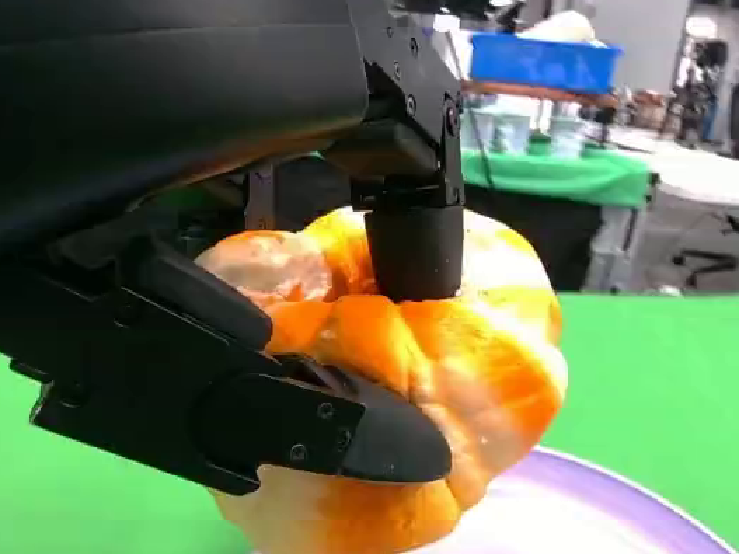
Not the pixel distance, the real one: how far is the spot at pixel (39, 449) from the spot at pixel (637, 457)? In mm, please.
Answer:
320 millimetres
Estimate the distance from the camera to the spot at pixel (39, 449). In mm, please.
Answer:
280 millimetres
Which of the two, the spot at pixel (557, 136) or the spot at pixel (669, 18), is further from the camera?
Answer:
the spot at pixel (669, 18)
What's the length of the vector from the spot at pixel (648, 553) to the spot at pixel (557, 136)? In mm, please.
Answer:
745 millimetres
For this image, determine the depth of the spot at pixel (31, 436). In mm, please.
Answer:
289 millimetres
